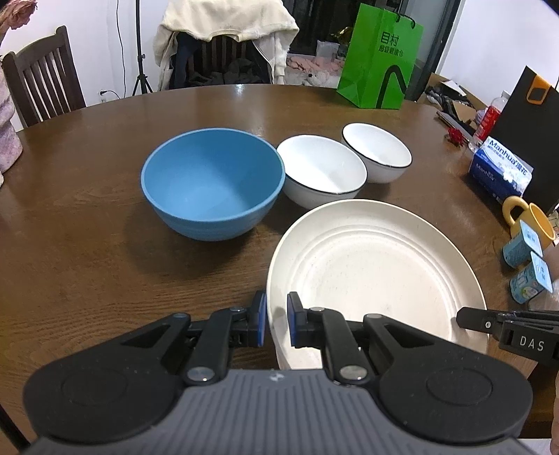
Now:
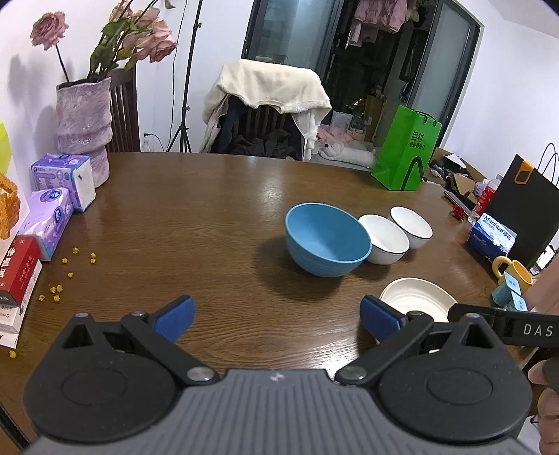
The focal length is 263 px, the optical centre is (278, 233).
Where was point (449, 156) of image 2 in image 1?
[446, 82]
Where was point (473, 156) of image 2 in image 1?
[473, 84]
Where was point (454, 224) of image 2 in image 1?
[451, 150]
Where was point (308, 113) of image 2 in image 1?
[271, 37]
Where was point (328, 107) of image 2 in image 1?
[295, 29]
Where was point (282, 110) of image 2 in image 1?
[240, 38]
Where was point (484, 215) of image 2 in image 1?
[489, 140]
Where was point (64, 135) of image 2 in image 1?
out of view
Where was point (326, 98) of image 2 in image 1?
[291, 19]
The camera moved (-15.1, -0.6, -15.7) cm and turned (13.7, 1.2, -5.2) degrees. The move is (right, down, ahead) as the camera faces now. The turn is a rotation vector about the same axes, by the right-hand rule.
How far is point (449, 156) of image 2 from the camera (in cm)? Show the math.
In image 1: (446, 82)
Lens distortion: too large to triangulate
Estimated depth ≈ 243.6 cm
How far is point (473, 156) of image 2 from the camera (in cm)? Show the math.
In image 1: (473, 84)
Lens distortion: too large to triangulate
Estimated depth ≈ 234.5 cm
